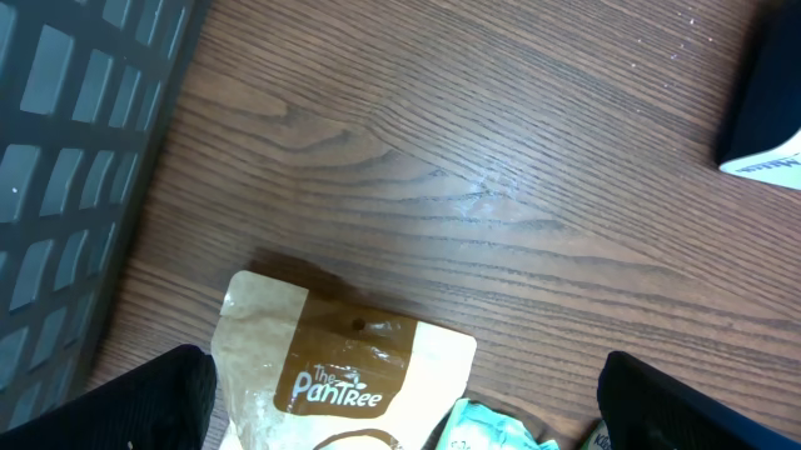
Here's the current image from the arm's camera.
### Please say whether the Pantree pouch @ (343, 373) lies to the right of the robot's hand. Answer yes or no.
No

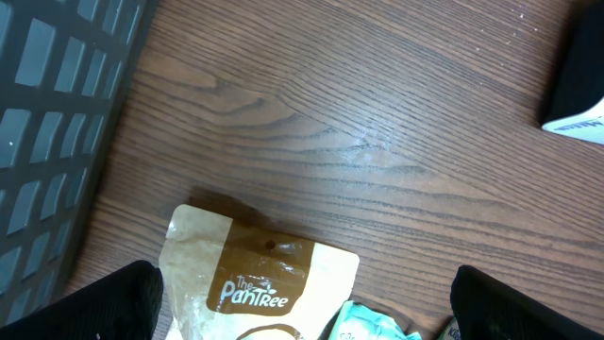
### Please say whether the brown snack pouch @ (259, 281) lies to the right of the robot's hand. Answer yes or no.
No

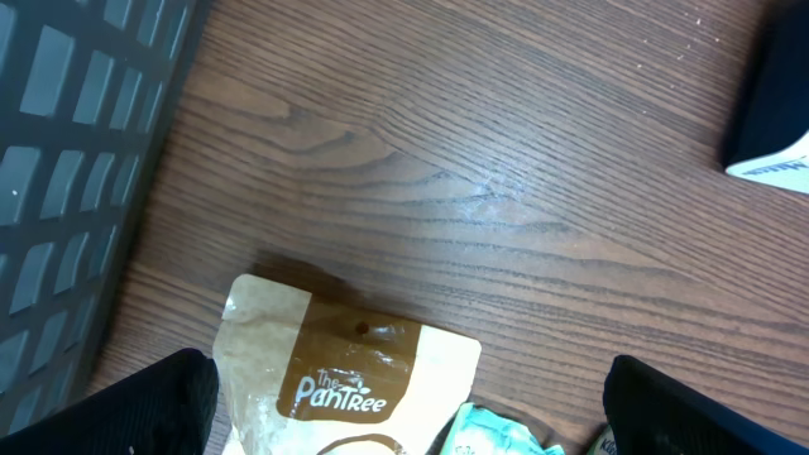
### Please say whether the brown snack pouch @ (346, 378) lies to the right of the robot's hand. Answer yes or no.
No

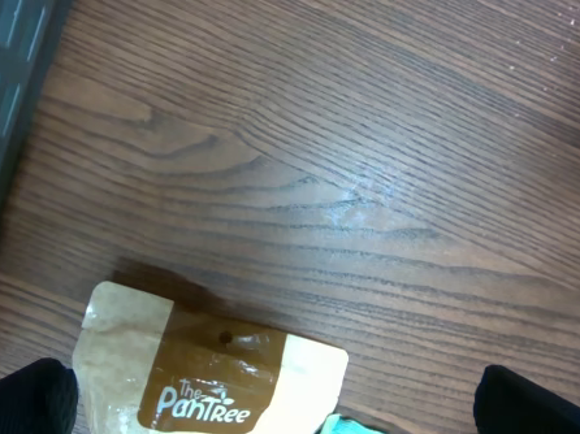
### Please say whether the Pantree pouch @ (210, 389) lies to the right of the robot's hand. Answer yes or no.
No

